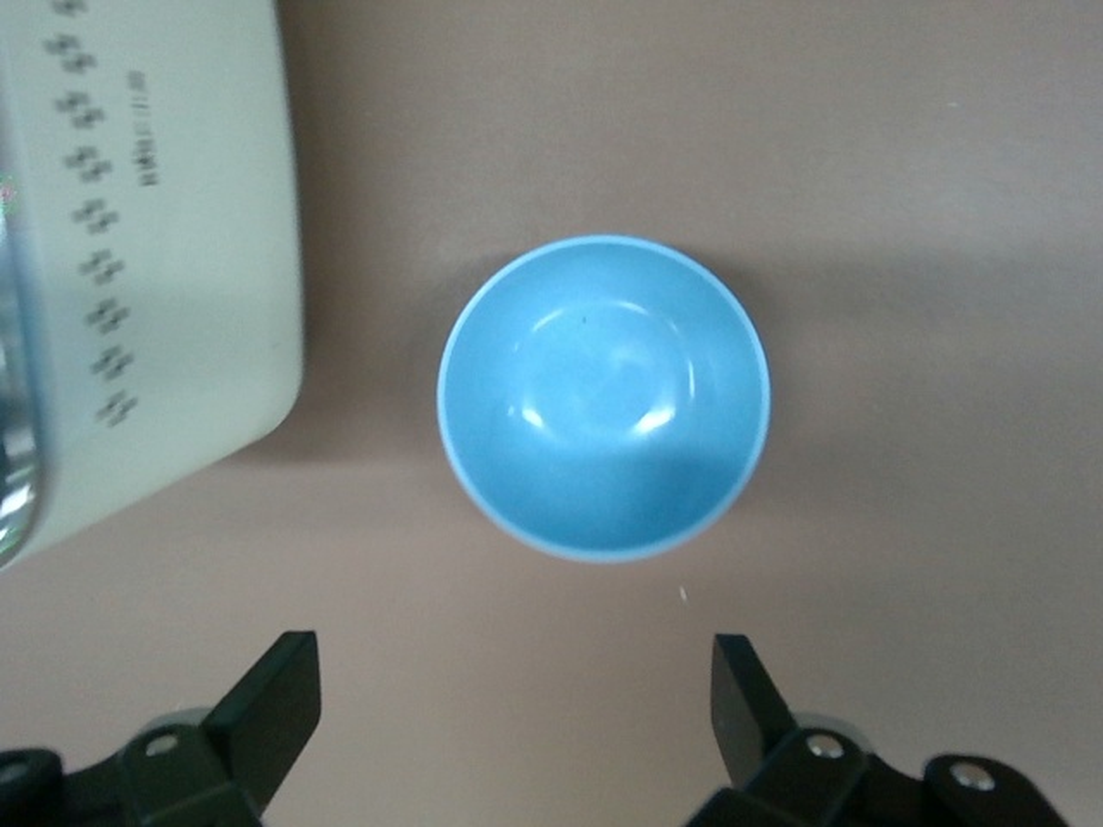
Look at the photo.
width of the blue bowl? [mm] Number only.
136
Quick one: depth of the blue bowl? [mm] Number only.
319
